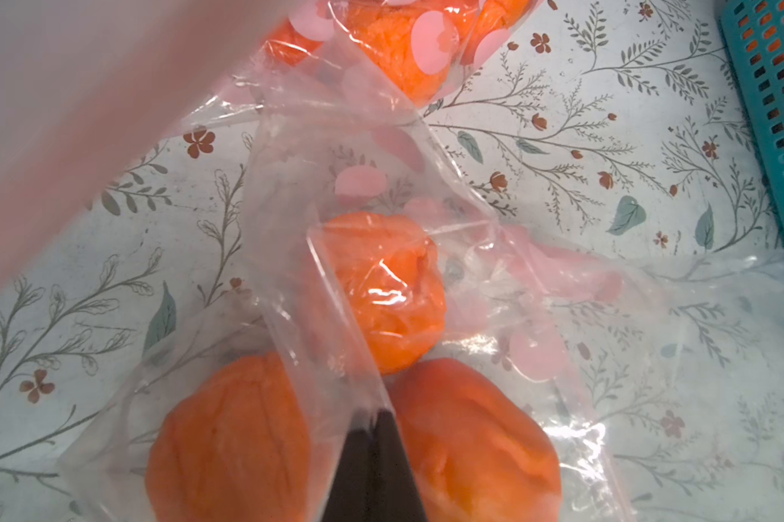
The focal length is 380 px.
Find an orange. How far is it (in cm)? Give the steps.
Position in the image: (228, 471)
Edge pixels: (148, 464), (309, 447)
Apparent span = √((309 - 148)² + (464 - 447)²) = 162 px
True span ≈ 5.9 cm
Depth = focal length · true span / apparent span = 380 · 5.9 / 162 = 13.8 cm
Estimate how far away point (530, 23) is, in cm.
27.4
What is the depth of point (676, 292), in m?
0.238
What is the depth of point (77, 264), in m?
0.179
